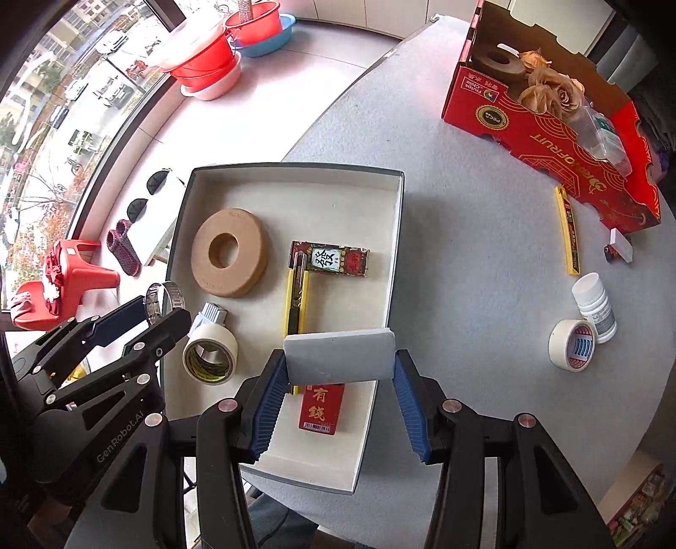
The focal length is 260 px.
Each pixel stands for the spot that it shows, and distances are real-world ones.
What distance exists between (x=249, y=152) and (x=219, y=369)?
0.877m

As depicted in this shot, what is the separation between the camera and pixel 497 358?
209mm

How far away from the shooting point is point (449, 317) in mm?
217

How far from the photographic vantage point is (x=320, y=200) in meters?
0.229

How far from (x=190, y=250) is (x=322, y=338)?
199 millimetres

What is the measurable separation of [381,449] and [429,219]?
0.223 m

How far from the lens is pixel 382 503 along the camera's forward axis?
211 mm

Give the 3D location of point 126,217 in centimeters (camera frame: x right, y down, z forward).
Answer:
(-103.0, -34.1, 90.4)

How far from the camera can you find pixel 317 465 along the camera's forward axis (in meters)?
0.219

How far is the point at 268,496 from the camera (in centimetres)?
22.5

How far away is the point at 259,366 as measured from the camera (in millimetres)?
226

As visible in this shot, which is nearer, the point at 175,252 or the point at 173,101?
the point at 175,252

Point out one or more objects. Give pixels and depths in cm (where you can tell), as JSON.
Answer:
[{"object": "white tape roll", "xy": [573, 344]}, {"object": "red cardboard box", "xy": [554, 110]}, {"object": "grey-white block", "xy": [340, 357], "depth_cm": 11.1}, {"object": "white pill bottle", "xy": [594, 304]}, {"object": "small white block", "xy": [621, 247]}, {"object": "yellow knife", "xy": [568, 230]}]

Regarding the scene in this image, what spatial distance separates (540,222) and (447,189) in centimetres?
11.1

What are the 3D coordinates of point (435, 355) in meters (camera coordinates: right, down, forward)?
(0.084, 0.060, 0.216)

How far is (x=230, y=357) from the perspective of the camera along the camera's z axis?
0.197m

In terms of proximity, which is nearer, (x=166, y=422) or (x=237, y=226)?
(x=166, y=422)

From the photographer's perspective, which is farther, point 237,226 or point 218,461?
point 237,226
